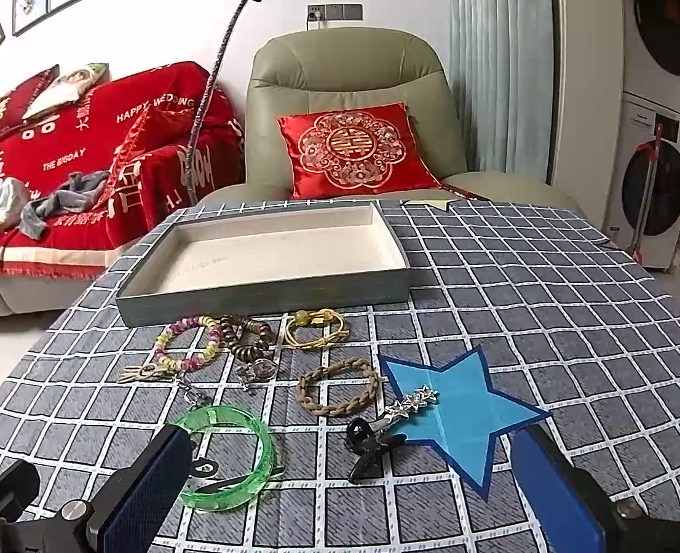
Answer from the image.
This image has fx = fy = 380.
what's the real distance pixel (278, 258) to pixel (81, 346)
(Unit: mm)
248 mm.
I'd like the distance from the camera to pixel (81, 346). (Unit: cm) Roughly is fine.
32 cm.
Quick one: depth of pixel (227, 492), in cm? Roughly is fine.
18 cm.
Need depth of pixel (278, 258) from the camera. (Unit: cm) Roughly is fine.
45 cm.
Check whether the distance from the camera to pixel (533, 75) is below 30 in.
No.
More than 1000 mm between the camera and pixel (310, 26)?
Yes.
